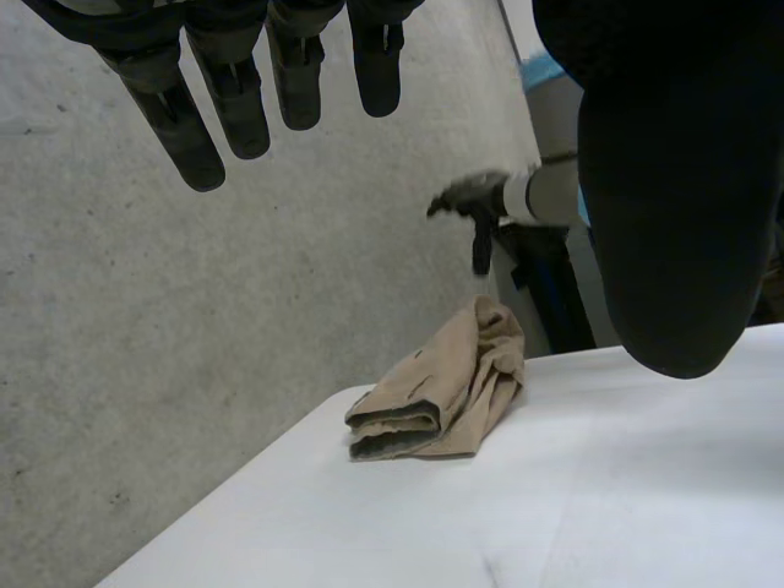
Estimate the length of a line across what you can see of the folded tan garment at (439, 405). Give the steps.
Actual size ≈ 25.3 cm
Edges: (380, 460), (521, 330)
Size in the image = √((521 − 380)² + (460 − 330)²) = 192 px
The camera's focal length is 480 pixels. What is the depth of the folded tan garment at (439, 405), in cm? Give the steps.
Depth = focal length × actual size ÷ size in the image = 480 × 25.3 ÷ 192 = 63.2 cm
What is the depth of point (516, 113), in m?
2.333
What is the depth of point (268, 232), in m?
0.929
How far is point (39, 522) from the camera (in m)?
0.557
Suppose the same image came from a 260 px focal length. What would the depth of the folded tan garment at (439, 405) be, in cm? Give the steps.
Depth = focal length × actual size ÷ size in the image = 260 × 25.3 ÷ 192 = 34.3 cm
